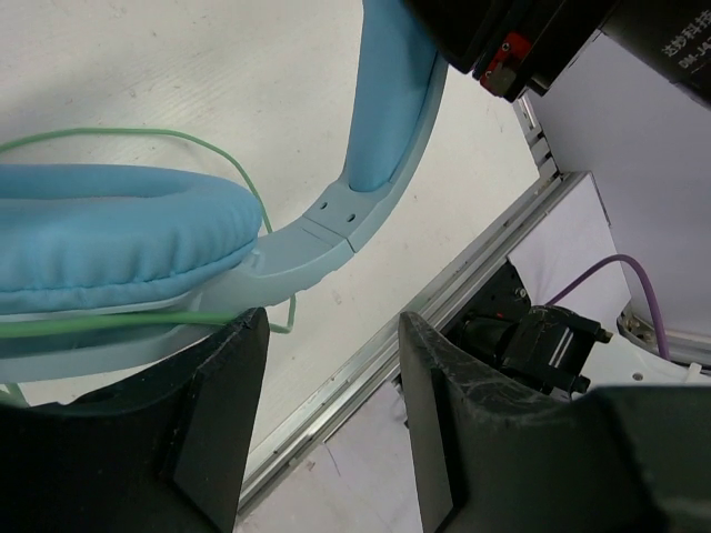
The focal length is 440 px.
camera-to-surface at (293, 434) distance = 400 mm.
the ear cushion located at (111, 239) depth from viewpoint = 100 mm.
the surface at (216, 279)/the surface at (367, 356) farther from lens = The surface at (367, 356).
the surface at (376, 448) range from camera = 444 mm.
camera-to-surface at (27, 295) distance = 93 mm.
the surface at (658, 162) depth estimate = 506 mm.
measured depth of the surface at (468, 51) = 133 mm.
